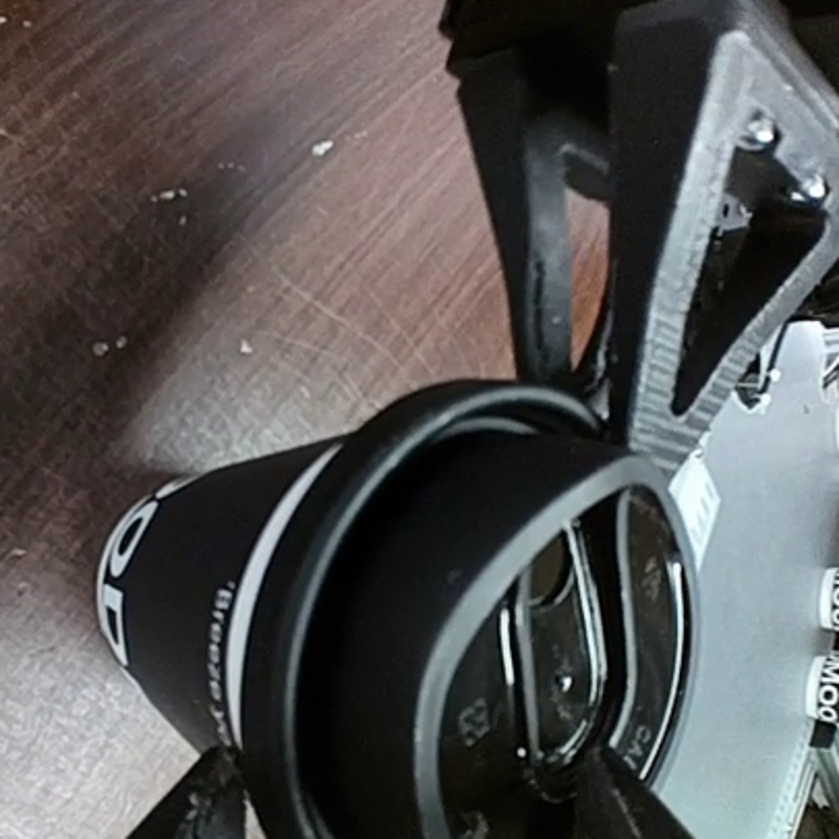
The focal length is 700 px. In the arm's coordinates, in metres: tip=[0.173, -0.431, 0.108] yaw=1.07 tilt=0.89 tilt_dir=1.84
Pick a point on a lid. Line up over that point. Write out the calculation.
Lid: pixel (550, 630)
Where the gripper would land: (408, 784)
Gap right in the image: about 0.017 m
Gap up in the image: about 0.023 m
Image right, in the arm's axes = (cos(yaw), sin(yaw)) = (cos(1.07), sin(1.07)) = (0.480, 0.877)
Image up, in the arm's axes = (-sin(yaw), cos(yaw)) = (-0.877, 0.480)
Move = gap right * image right + gap up * image up = 0.017 * (0.480, 0.877) + 0.023 * (-0.877, 0.480) = (-0.012, 0.026) m
Goal = tip + move = (0.173, -0.431) + (-0.012, 0.026) = (0.161, -0.405) m
Distance to move = sqrt((-0.012)^2 + 0.026^2) = 0.029 m
Lined up to begin with (within 0.02 m)? 0.029 >= 0.02, so no
